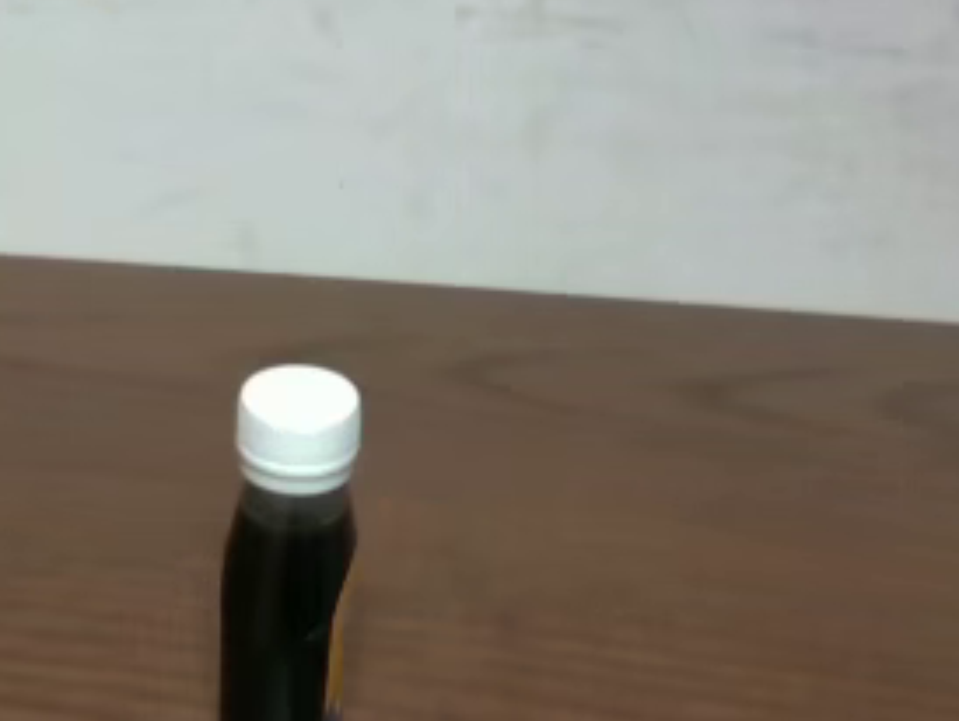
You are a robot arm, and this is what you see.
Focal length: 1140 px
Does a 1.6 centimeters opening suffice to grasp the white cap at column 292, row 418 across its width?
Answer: no
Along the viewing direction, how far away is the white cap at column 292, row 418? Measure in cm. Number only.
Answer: 26.8
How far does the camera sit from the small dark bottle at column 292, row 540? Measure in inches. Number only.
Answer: 11.0
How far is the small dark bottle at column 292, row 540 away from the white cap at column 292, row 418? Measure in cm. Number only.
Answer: 3.2
